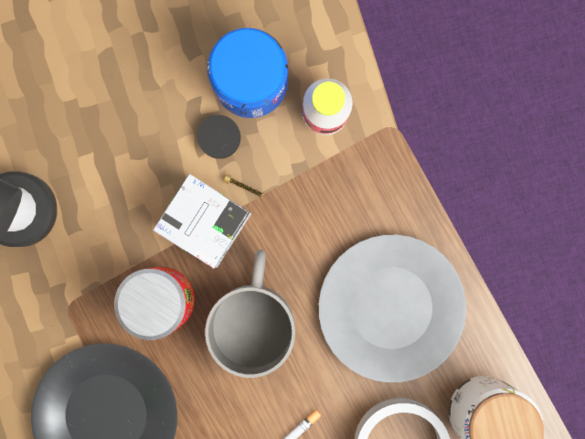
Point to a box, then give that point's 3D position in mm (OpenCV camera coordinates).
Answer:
(202, 221), at (-86, 2, 1284)

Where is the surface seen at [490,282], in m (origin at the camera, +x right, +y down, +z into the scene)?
(0.319, 0.101, 2.160)

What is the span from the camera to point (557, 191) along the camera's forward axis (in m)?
2.163

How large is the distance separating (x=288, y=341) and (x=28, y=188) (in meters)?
0.300

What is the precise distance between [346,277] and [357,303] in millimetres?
29

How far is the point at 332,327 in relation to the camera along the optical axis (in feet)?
4.405

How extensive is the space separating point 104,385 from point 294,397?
19.2 cm

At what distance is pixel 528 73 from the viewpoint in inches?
85.31

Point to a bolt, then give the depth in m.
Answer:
(245, 187), 1.353 m

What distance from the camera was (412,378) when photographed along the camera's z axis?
4.392 ft

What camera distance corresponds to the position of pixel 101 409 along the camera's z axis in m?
1.351

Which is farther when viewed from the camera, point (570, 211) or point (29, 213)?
point (570, 211)

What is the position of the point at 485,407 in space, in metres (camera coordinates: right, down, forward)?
(0.174, 0.169, 1.207)

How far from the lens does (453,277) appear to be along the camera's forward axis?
1342mm

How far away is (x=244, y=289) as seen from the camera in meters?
1.274

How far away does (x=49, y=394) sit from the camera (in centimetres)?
134.3

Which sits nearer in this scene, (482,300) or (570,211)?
(482,300)

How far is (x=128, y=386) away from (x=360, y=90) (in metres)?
0.380
